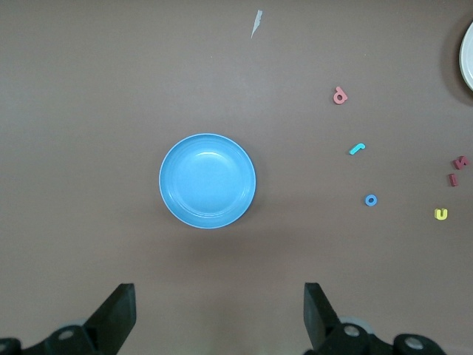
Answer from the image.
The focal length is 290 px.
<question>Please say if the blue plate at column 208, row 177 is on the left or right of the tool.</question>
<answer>left</answer>
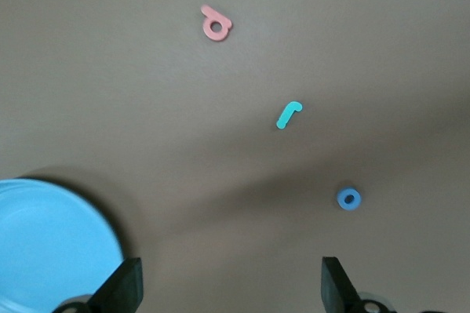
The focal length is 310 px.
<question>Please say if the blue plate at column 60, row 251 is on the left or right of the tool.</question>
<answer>left</answer>
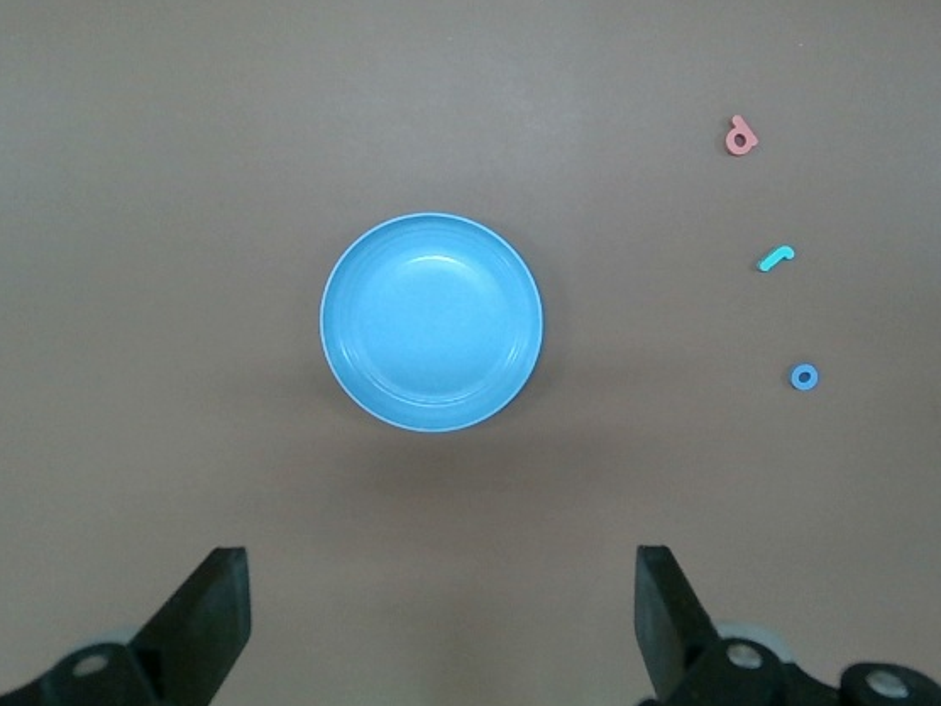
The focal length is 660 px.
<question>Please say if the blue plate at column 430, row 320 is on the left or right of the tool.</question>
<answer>left</answer>
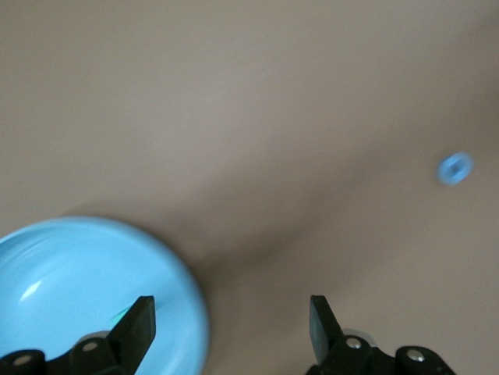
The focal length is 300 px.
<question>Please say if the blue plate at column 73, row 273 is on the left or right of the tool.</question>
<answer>left</answer>
